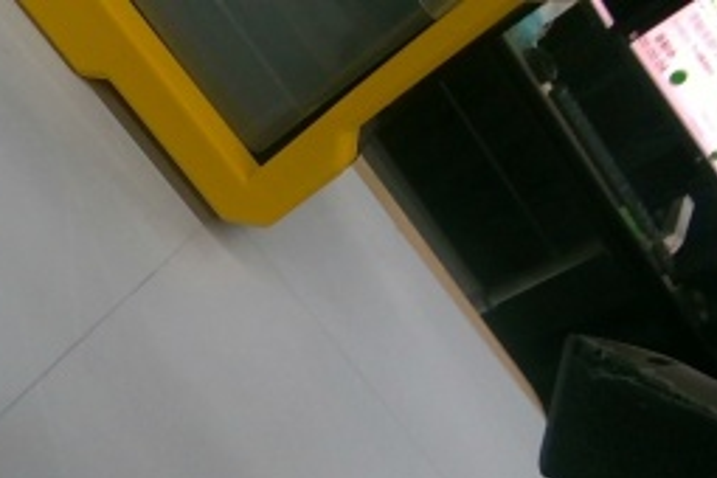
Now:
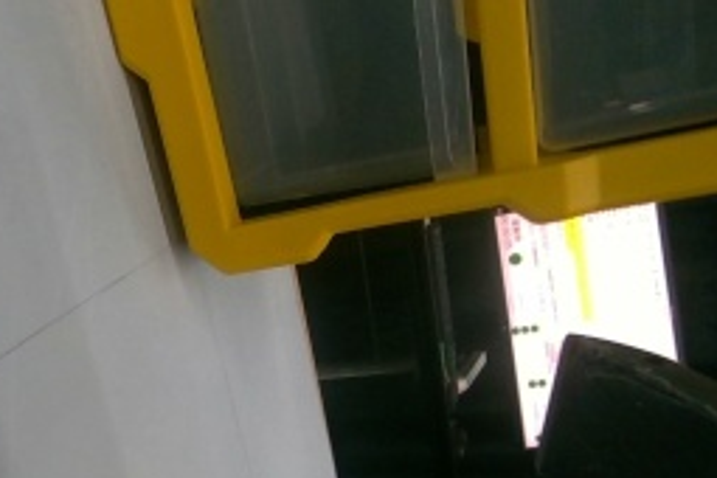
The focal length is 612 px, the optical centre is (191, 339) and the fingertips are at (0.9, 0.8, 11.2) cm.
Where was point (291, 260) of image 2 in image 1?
[324, 180]
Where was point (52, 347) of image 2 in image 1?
[88, 364]
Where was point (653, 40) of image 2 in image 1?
out of view
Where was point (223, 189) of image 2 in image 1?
[225, 145]
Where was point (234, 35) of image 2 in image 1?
out of view
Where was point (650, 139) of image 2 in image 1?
out of view
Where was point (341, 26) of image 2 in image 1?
out of view
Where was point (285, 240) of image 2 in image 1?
[308, 162]
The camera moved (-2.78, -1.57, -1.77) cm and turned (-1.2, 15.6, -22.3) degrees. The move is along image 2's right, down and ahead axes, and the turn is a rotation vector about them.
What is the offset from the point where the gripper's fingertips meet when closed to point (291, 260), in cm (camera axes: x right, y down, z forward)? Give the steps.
Same point in image 1: (324, 180)
Lens distortion: small
With the camera's turn undone = (324, 180) rotated by (1.2, -15.6, 22.3) degrees = (211, 201)
Shift in x = 211 - 291 = -80 px
Pixels from centre = 211 - 191 = 20 px
Depth = (focal length * move right - pixels from centre * move ahead) / shift = (612 * (-2.78) - 20 * (-1.77)) / (-80) = (-1701.36 - (-35.4)) / (-80) = -1665.96 / (-80) = 20.8 cm
Right of the camera = (x - centre x) * depth / focal length = (291 - 191) * 20.8 / 612 = 3.4 cm
Down from the camera = (y - centre y) * depth / focal length = (260 - 339) * 20.8 / 612 = -2.7 cm
From the fingertips = (right, down, depth) - fingertips = (3.4, -2.7, 20.8) - (0.9, 0.8, 11.2) = (2.5, -3.5, 9.6) cm
If I closed now, would that point be between the fingertips? no
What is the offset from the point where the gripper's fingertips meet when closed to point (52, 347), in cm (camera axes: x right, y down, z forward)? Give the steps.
Same point in image 1: (88, 364)
Lens distortion: small
With the camera's turn undone = (88, 364) rotated by (1.2, -15.6, 22.3) degrees = (-91, 274)
Shift in x = -91 - 52 = -143 px
Pixels from centre = -91 - 191 = -282 px
Depth = (focal length * move right - pixels from centre * move ahead) / shift = (612 * (-2.78) - (-282) * (-1.77)) / (-143) = (-1701.36 - 499.14) / (-143) = -2200.5 / (-143) = 15.4 cm
Right of the camera = (x - centre x) * depth / focal length = (52 - 191) * 15.4 / 612 = -3.5 cm
Down from the camera = (y - centre y) * depth / focal length = (347 - 339) * 15.4 / 612 = 0.2 cm
From the fingertips = (right, down, depth) - fingertips = (-3.5, 0.2, 15.4) - (0.9, 0.8, 11.2) = (-4.4, -0.6, 4.2) cm
If I closed now, would that point be between the fingertips? no
